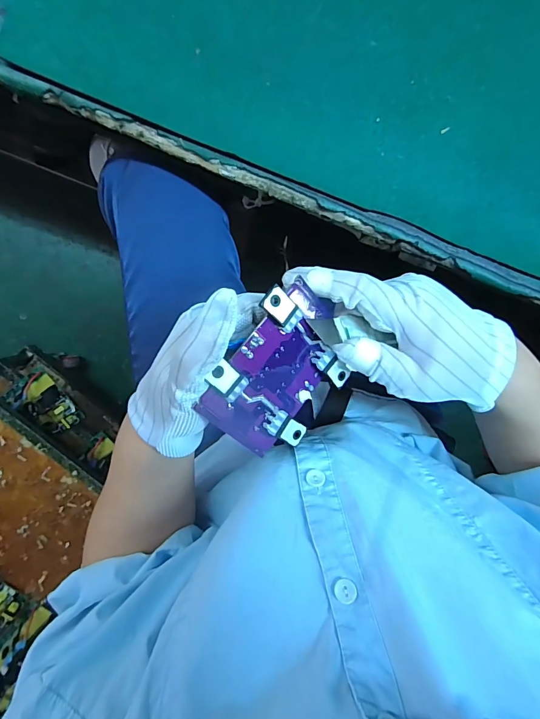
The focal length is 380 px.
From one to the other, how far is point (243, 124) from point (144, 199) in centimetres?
12.9

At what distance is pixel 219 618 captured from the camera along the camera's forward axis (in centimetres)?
21.5

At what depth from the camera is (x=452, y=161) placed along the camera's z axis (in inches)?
13.44

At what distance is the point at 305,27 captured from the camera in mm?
316

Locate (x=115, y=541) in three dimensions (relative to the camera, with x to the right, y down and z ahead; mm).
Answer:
(-120, 141, 299)

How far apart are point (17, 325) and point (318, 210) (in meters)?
0.978

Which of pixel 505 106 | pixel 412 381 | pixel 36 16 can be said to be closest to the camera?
pixel 412 381

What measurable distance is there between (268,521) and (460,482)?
0.456 feet

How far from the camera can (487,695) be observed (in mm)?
174

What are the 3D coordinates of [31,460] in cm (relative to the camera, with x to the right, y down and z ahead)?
(-45.3, 19.2, 73.0)

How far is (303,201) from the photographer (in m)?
0.343

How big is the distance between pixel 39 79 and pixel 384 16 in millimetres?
285

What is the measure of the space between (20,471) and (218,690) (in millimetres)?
700

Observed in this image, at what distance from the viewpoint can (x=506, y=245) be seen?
35.7cm

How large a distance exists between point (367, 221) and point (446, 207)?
0.072 m

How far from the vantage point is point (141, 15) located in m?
0.305

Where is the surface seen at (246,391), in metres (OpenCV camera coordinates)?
(-0.014, 0.019, 0.227)

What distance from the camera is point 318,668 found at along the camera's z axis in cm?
20.1

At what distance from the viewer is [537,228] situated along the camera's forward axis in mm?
356

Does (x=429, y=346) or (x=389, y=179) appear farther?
(x=389, y=179)

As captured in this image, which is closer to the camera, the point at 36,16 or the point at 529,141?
the point at 36,16

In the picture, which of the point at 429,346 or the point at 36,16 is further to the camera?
the point at 36,16

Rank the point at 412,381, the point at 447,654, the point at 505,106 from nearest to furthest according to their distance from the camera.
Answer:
the point at 447,654 < the point at 412,381 < the point at 505,106
